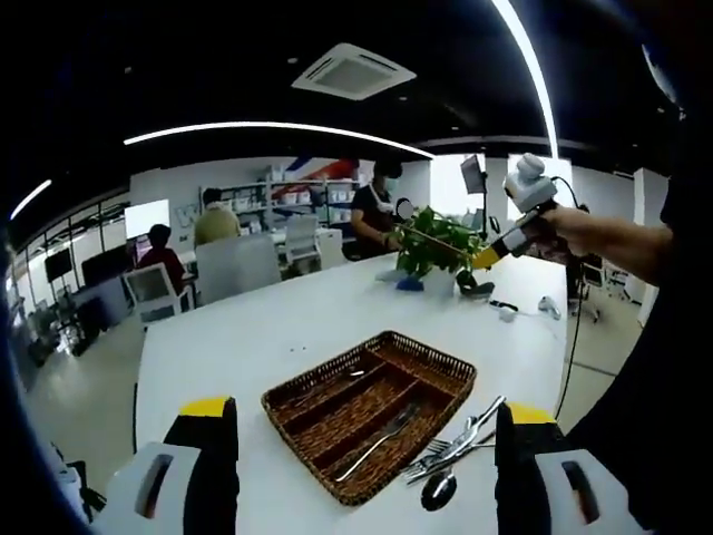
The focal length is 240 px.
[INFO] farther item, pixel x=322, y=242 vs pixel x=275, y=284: Pixel x=322, y=242.
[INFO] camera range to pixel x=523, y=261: 1.45 m.
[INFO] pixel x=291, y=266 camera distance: 2.84 m.
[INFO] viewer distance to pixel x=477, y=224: 2.10 m.
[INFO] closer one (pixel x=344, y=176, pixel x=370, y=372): Pixel x=370, y=372.
